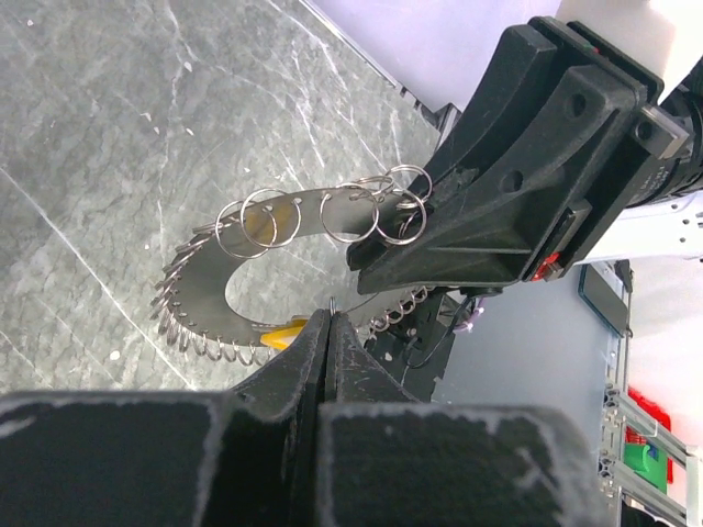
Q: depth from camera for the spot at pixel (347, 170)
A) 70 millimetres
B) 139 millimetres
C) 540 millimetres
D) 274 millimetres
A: C)
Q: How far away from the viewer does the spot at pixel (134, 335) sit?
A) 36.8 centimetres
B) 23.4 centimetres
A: A)
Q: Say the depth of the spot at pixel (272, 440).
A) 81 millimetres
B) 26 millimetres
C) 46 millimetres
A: C)
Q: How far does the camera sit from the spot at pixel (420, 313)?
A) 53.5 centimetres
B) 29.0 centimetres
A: A)
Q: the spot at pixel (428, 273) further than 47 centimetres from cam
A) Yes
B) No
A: B)
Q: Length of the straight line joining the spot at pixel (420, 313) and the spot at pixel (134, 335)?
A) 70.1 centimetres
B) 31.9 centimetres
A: B)
